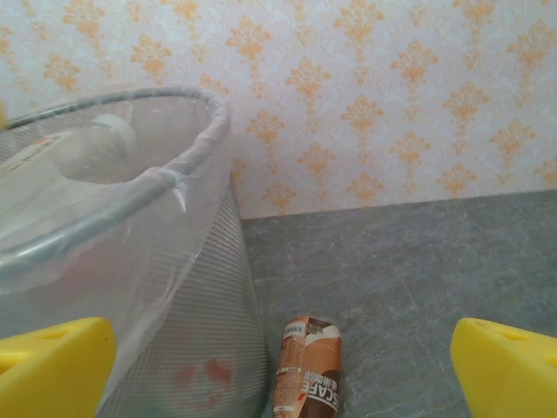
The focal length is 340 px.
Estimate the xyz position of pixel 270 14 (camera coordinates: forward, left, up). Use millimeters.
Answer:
(431, 15, 244)

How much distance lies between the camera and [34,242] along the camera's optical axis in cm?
12.1

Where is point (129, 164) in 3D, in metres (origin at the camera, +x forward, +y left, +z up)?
(0.338, 0.152, 0.042)

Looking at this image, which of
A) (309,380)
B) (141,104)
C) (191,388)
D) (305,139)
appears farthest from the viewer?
(305,139)

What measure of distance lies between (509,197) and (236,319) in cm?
49.5

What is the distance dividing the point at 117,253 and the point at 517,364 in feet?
0.44

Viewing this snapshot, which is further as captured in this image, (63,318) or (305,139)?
(305,139)

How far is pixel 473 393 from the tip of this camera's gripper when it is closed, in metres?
0.05

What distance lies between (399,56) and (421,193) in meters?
0.22

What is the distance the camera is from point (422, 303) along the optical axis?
0.40 m

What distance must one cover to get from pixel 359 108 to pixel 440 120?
119 mm

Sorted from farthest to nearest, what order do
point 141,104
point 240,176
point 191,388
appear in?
1. point 240,176
2. point 141,104
3. point 191,388

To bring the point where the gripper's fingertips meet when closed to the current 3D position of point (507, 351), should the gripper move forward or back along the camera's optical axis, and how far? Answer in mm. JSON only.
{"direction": "back", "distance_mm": 21}

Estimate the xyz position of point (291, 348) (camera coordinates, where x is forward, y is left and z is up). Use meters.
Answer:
(0.316, -0.008, -0.133)

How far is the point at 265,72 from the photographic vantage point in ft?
1.55

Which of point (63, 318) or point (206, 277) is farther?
point (206, 277)

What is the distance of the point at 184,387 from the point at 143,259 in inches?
4.51

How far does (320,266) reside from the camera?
0.48m

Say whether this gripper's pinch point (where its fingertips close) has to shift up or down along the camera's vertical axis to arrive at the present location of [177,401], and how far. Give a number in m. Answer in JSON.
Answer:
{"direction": "down", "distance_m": 0.090}

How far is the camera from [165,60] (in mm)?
473

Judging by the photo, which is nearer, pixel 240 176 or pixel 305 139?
pixel 305 139

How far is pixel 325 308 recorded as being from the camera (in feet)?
1.37

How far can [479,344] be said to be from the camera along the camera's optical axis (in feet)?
0.27

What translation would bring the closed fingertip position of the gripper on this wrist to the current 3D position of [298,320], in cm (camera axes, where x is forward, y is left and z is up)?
(24.2, -1.6, -7.7)

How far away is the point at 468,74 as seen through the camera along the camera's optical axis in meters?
0.45

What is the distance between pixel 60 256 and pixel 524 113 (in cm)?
56.6

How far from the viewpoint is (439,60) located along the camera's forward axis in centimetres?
44.3
